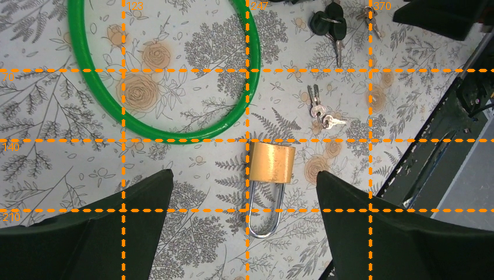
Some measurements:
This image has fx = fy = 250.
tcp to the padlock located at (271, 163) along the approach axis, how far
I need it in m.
0.087 meters.
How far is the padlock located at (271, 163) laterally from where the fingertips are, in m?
Right by 0.029 meters.
